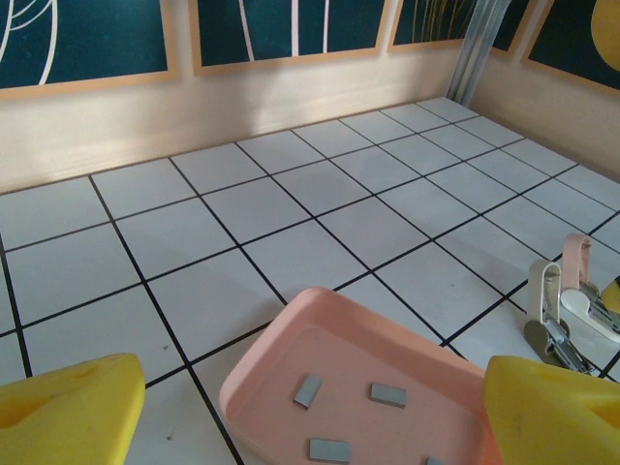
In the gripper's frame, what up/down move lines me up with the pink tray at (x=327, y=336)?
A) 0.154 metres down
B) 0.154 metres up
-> A)
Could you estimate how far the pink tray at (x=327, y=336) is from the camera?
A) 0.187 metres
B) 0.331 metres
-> B)
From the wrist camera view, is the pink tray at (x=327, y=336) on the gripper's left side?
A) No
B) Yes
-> A)
